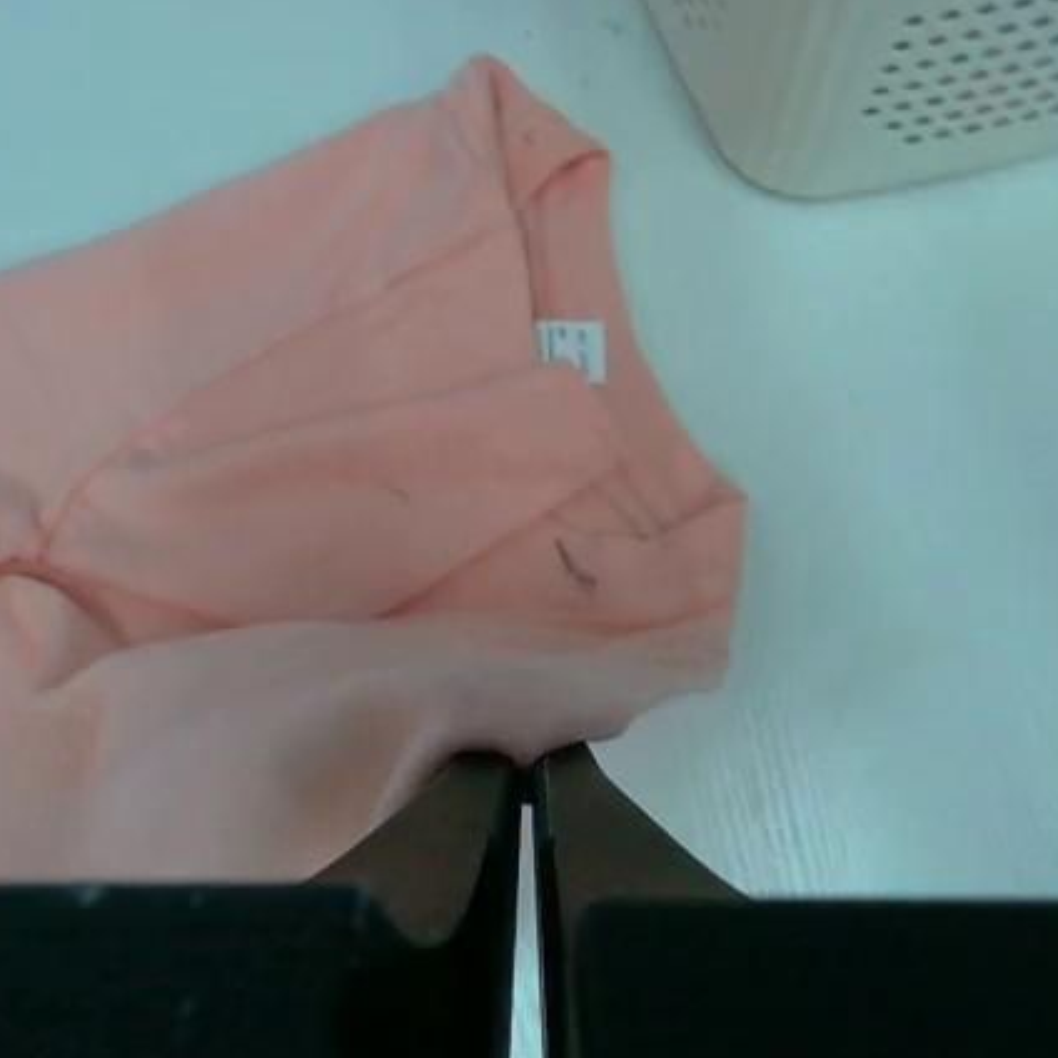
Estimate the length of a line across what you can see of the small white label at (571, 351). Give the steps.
Physical size ~ 2.5 cm
Endpoints: (540, 351), (607, 351)
Apparent size = 607 - 540 = 67 px
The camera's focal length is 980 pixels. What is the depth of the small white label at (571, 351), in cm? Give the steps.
Distance = focal length * physical size / apparent size = 980 * 2.5 / 67 = 36.6 cm
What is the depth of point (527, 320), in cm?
36.2
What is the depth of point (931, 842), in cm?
32.8
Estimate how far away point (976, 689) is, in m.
0.337
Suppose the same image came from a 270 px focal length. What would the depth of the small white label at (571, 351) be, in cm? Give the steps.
Distance = focal length * physical size / apparent size = 270 * 2.5 / 67 = 10.1 cm
